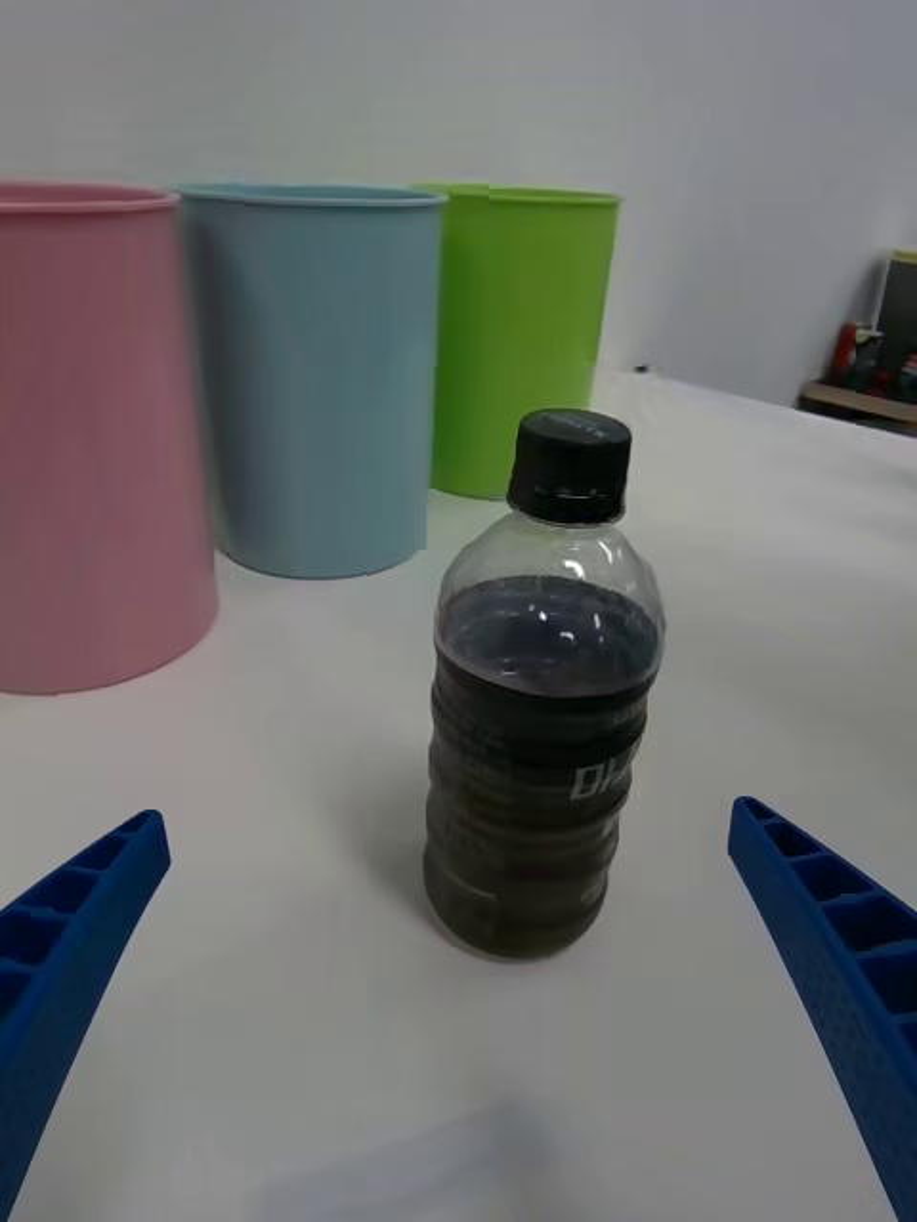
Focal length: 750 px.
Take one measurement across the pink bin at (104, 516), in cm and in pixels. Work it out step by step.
Actual span ≈ 26.2 cm
Edges: (107, 186), (107, 684)
Apparent span = 684 - 186 = 498 px
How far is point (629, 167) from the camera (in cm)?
82.8
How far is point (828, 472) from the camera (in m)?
0.711
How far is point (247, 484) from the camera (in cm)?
47.0
